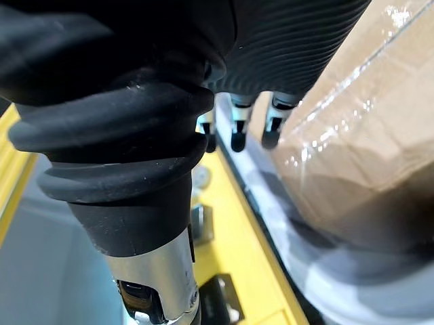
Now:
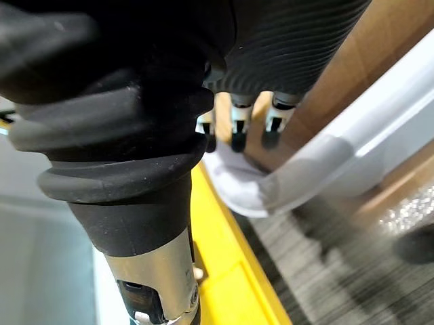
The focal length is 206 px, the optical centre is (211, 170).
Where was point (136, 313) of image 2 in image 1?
on the gripper
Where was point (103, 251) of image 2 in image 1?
on the gripper
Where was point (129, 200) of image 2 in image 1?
on the gripper
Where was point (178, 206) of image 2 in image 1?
on the gripper
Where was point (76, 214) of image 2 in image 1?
on the gripper
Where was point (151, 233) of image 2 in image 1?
on the gripper
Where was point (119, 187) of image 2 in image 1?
on the gripper
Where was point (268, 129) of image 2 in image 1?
on the gripper
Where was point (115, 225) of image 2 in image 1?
on the gripper
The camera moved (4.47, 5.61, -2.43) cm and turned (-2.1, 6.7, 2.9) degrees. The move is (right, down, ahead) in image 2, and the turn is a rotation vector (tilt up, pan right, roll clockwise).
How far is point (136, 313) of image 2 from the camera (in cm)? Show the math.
In image 1: it moves with the camera, so can't triangulate
Depth ~ 9.3 cm
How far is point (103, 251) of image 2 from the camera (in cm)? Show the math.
In image 1: it moves with the camera, so can't triangulate
Depth ~ 7.9 cm
